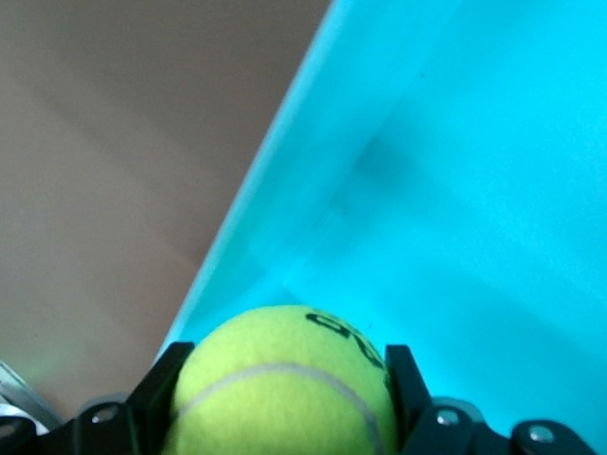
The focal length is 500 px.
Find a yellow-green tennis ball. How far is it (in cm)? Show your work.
Pixel: (284, 405)
Edges: (173, 399), (391, 399)
Span in the image = 391 - 173 = 218 px
True span ≈ 5.8 cm
Distance from the camera = focal length * true span / span in the image = 500 * 5.8 / 218 = 13.3 cm
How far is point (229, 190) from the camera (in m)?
0.284
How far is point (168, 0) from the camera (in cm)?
24.8
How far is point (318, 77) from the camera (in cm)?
23.1
